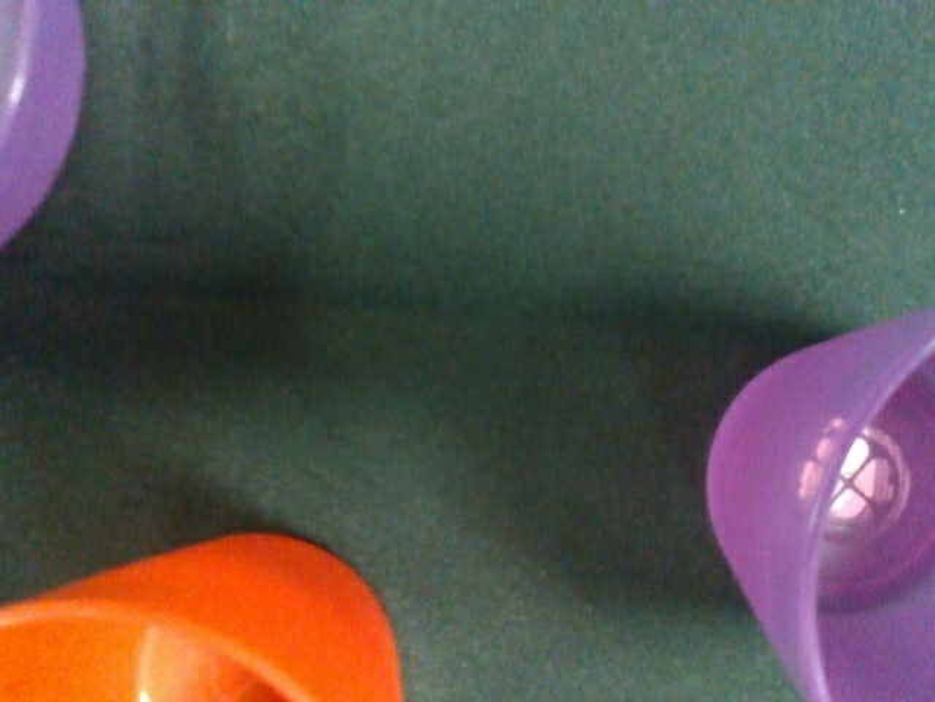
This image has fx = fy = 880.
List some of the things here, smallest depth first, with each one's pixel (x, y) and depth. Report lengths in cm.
orange plastic cup: [238, 617]; 11.1 cm
purple plastic cup: [821, 471]; 11.6 cm
purple plastic cup: [41, 41]; 14.7 cm

